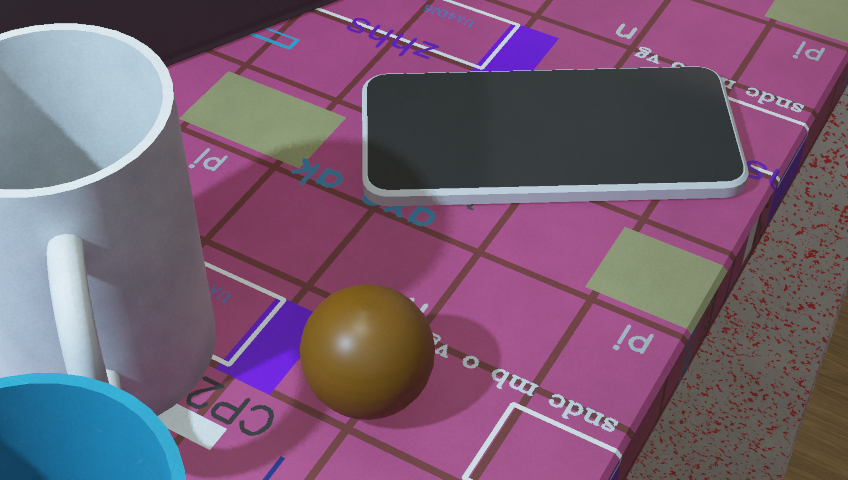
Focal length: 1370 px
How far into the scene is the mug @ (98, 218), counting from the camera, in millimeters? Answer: 376
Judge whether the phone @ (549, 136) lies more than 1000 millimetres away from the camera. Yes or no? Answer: No
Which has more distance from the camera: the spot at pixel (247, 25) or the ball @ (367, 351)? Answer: spot at pixel (247, 25)
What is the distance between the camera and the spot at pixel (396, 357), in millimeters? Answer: 417
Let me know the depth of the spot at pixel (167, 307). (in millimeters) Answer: 418
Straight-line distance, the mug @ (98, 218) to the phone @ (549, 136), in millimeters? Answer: 204
